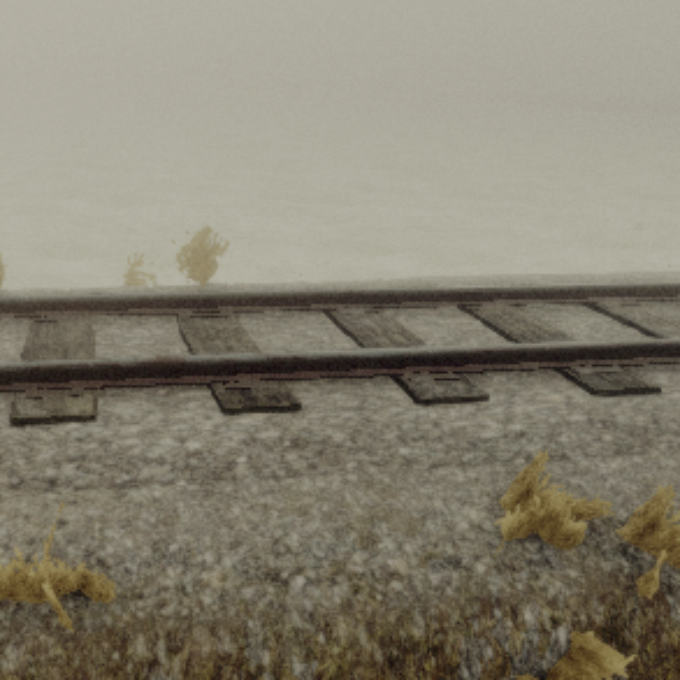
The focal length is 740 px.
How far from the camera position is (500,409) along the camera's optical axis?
5.69m

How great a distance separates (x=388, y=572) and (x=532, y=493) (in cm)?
93

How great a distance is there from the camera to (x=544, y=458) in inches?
174

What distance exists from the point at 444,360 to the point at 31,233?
37.3 ft

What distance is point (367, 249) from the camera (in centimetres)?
1549

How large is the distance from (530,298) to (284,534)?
4.66 metres

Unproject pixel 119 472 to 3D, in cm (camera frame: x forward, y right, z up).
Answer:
(446, -135, -80)

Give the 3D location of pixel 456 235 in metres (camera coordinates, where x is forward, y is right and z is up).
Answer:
(17.40, 2.50, 2.44)

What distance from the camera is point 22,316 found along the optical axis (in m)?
6.23

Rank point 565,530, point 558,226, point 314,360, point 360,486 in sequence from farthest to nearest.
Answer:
point 558,226
point 314,360
point 360,486
point 565,530

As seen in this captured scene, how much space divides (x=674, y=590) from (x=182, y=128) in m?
33.1

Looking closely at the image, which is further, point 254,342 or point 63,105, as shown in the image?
point 63,105

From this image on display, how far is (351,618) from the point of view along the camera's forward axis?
13.0ft

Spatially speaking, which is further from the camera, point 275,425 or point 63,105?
point 63,105

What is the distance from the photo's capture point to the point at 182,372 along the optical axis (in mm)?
5375

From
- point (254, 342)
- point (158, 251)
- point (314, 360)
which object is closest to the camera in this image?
point (314, 360)

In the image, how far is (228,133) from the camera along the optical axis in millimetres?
33622

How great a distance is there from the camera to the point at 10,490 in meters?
4.18

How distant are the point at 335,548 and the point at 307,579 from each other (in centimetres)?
26

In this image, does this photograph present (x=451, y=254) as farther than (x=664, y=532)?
Yes

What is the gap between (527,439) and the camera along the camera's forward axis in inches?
216
